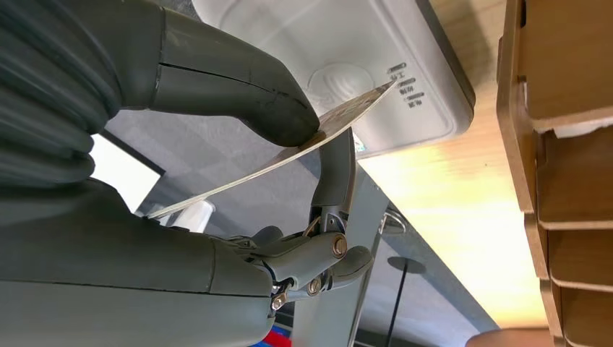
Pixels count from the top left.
Query: Is the gap between the camera and the surface at x=265, y=16 smaller than 7.2 centimeters?
Options: Yes | No
Result: No
Query: Please compute the straight-line distance between the surface at x=265, y=16 and the surface at x=322, y=105.
Options: 32.7 centimeters | 17.0 centimeters | 4.6 centimeters | 8.8 centimeters
Result: 4.6 centimeters
Query: What's the z-distance of the surface at x=389, y=79 from the camera?
Options: 6.6 centimeters | 12.6 centimeters
Result: 12.6 centimeters
Query: In this picture, how far from the camera is the surface at x=322, y=105?
Options: 15.1 centimeters | 33.2 centimeters
Result: 15.1 centimeters
